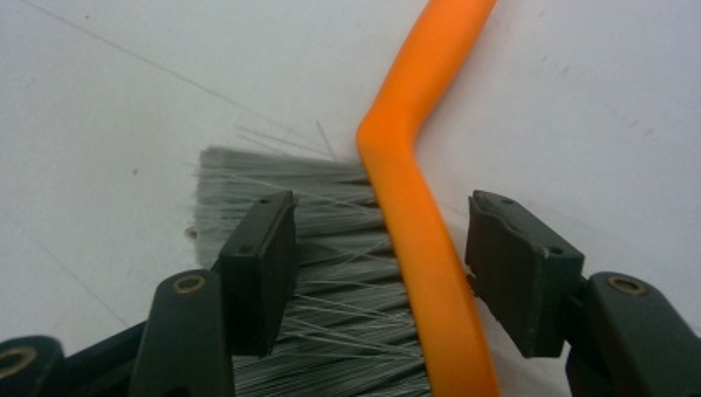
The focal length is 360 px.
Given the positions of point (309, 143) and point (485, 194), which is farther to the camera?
point (309, 143)

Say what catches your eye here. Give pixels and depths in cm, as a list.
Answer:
- hand brush (414, 248): 9.4 cm

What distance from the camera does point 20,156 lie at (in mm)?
166

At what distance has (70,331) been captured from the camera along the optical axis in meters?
0.127

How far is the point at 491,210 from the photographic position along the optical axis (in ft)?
0.278

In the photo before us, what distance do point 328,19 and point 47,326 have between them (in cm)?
16.8

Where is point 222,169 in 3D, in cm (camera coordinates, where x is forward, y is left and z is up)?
(14.3, 5.1, 1.1)

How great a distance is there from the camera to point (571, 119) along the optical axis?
0.413ft

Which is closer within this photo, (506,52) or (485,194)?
(485,194)

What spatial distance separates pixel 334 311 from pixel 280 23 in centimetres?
13.9

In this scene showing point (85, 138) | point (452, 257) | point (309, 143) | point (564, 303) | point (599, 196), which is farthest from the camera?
point (85, 138)

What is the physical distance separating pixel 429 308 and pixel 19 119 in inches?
8.38

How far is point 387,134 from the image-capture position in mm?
109

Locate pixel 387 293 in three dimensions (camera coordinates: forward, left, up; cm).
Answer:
(9.5, -1.0, -2.5)

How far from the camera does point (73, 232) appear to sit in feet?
0.473

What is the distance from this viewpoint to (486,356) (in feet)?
0.270

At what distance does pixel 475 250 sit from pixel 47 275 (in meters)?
0.158

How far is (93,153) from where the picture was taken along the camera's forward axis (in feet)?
0.522
